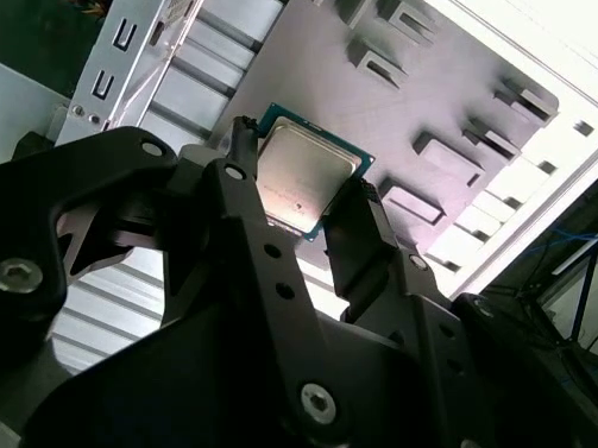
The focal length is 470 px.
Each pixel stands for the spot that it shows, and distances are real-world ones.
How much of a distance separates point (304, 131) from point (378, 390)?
9.2 cm

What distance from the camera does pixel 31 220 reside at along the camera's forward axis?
0.08 meters

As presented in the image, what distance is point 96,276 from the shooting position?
0.44 m

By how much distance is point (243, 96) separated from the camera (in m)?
0.35

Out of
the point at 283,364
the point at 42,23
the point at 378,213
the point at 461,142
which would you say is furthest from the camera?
the point at 461,142

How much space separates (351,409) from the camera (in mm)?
68

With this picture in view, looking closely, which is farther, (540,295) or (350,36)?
(540,295)

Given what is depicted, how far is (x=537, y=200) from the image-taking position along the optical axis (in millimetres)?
422

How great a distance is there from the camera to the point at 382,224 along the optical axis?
0.14m

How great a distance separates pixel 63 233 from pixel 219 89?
0.28 metres

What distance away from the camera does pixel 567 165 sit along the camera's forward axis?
0.41 metres

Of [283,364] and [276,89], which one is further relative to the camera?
[276,89]

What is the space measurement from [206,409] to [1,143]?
7.58 inches

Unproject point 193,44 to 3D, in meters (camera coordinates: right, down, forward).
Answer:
(-0.077, -0.131, 0.333)

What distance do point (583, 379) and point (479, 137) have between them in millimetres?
1051

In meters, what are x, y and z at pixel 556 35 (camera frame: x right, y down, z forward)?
(0.186, -0.137, 0.345)

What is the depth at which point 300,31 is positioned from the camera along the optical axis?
1.076 ft

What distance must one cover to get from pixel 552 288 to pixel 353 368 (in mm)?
1547

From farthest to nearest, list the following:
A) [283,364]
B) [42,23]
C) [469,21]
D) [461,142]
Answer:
[461,142] > [469,21] > [42,23] > [283,364]

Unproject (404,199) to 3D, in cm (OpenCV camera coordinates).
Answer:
(8.7, -2.1, 39.5)

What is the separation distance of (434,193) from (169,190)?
1.072 ft

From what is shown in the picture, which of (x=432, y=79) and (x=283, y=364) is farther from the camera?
(x=432, y=79)

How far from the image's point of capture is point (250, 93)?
1.147ft
